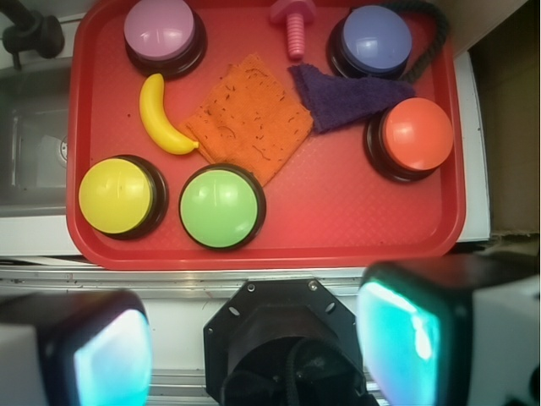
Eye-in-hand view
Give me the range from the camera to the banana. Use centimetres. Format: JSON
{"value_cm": 26.9}
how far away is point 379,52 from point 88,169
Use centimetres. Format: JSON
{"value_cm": 32.0}
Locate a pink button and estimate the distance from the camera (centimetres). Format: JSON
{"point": [160, 30], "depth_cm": 26.0}
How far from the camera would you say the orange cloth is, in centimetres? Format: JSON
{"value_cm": 27.6}
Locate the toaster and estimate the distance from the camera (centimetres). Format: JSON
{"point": null, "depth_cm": null}
